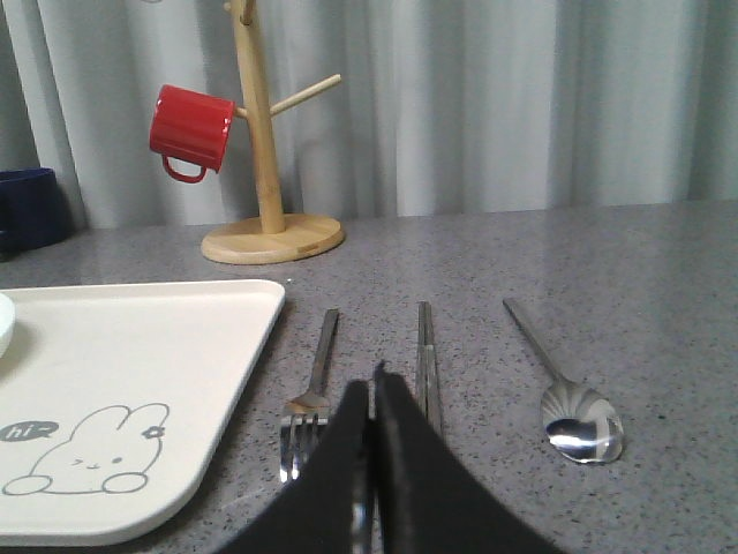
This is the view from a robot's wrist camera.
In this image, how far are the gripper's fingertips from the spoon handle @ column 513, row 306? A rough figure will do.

31 cm

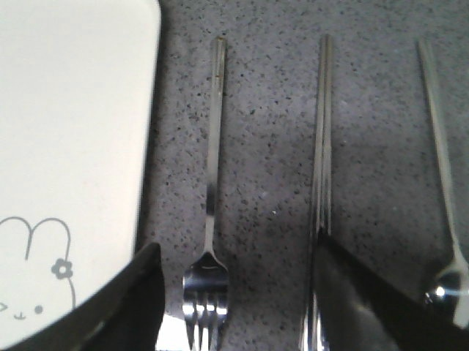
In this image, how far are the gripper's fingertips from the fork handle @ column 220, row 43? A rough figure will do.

16 cm

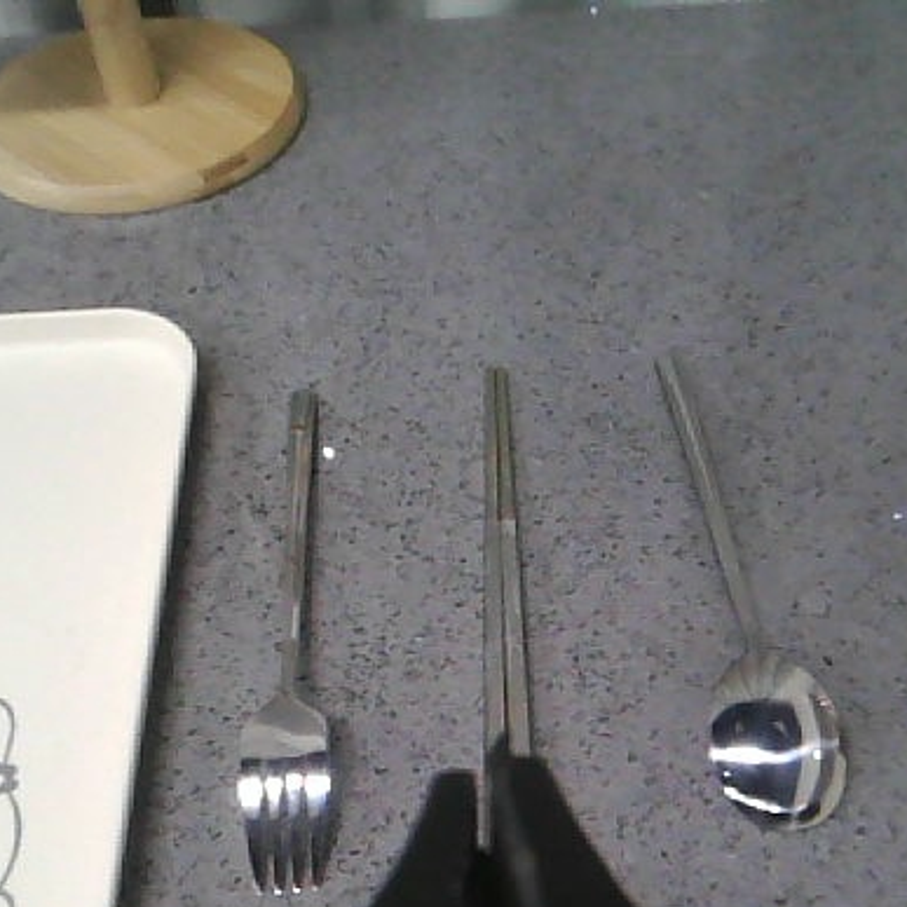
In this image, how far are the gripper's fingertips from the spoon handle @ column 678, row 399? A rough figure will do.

31 cm

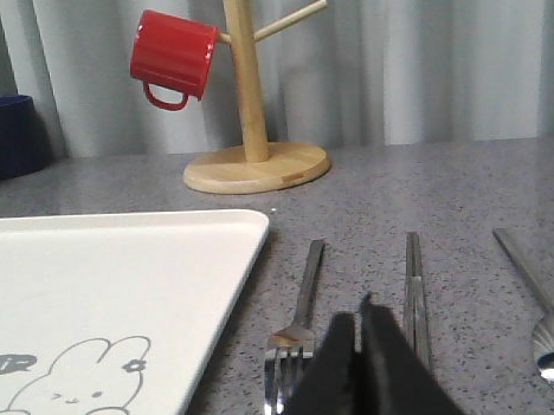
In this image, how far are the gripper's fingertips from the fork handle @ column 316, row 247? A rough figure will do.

30 cm

